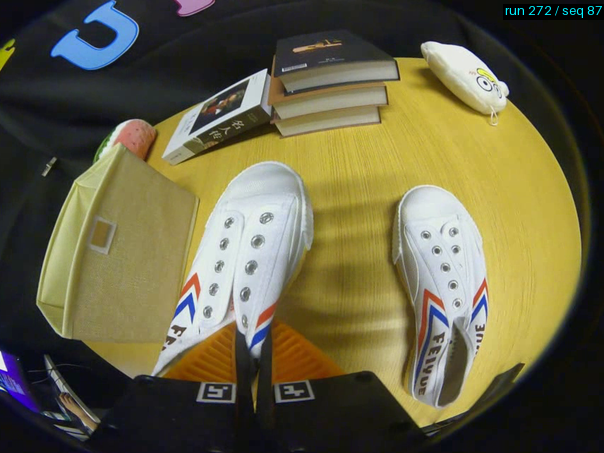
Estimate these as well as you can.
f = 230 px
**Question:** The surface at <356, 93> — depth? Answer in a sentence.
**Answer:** The surface at <356, 93> sits 26.6 centimetres from the camera.

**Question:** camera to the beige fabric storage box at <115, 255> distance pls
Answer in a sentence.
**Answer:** The image puts the beige fabric storage box at <115, 255> at a depth of 19.9 centimetres.

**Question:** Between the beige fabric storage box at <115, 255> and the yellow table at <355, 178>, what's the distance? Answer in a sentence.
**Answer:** From the beige fabric storage box at <115, 255> to the yellow table at <355, 178> it is 31.4 centimetres.

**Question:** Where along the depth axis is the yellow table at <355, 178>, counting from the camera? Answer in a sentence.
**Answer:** The distance between the lens and the yellow table at <355, 178> is 29.0 centimetres.

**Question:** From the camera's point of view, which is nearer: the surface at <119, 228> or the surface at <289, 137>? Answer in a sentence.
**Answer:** The nearer to the camera, of the surface at <119, 228> and the surface at <289, 137>, is the surface at <119, 228>.

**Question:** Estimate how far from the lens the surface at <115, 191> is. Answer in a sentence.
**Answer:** The distance between the lens and the surface at <115, 191> is 20.4 centimetres.

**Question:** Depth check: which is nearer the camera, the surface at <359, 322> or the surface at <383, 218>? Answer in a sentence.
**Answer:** Checking the surface at <359, 322> against the surface at <383, 218>, the one with less depth is the surface at <359, 322>.

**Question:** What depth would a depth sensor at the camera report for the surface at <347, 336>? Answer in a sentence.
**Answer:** The surface at <347, 336> has a depth from the camera of 21.4 centimetres.

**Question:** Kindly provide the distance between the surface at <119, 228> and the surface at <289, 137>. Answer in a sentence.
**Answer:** The 3D distance between the surface at <119, 228> and the surface at <289, 137> comes to 30.2 centimetres.

